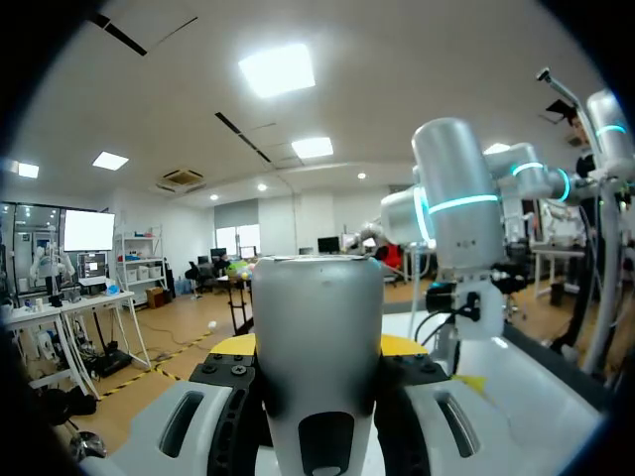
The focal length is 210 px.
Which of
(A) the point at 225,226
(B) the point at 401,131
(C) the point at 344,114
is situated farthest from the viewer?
(A) the point at 225,226

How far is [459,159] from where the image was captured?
0.189 metres

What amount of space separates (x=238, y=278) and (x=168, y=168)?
8.554 feet

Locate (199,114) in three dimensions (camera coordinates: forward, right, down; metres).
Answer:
(1.750, -1.393, -1.490)

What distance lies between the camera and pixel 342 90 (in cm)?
181.7

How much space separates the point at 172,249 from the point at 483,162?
5.595 m

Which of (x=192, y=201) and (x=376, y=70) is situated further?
(x=192, y=201)

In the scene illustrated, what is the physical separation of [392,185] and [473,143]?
17.078 ft

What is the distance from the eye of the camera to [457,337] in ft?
0.672

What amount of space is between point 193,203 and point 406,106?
5.285 metres

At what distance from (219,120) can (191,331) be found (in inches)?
107.19

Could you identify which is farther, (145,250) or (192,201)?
(192,201)

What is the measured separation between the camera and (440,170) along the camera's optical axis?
207mm

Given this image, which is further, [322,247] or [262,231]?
[262,231]

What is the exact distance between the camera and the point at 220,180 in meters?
4.072

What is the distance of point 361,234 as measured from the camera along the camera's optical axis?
5.620ft

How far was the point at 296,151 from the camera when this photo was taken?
3.218 meters

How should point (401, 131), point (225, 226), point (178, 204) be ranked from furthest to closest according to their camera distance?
1. point (225, 226)
2. point (178, 204)
3. point (401, 131)

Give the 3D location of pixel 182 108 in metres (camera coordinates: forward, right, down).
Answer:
(1.526, -1.514, -1.477)

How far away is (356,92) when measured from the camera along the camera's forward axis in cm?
184.9

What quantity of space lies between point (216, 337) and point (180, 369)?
808mm

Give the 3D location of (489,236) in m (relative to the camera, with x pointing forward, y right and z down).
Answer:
(0.180, 0.187, -0.010)

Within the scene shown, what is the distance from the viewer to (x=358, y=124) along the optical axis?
8.395 feet
